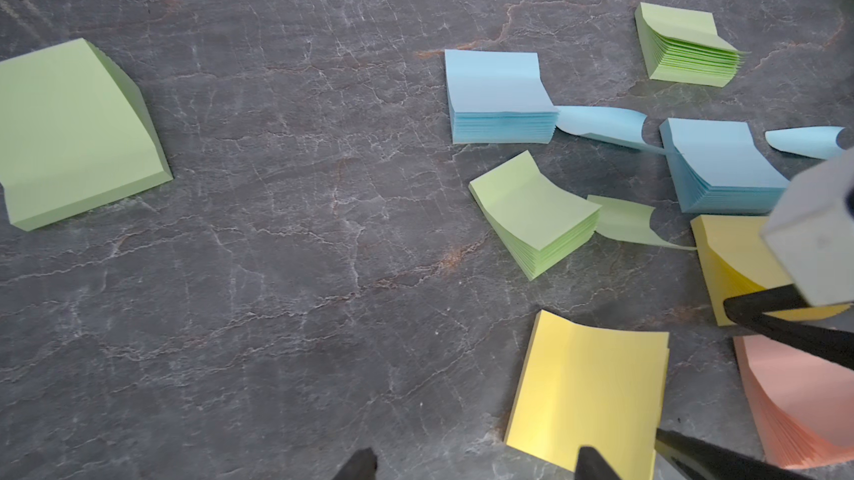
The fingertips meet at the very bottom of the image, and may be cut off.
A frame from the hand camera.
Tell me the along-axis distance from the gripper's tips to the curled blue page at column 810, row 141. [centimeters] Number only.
25.5
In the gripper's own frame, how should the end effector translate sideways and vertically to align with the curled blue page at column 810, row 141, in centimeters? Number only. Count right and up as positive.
30.3, 5.3
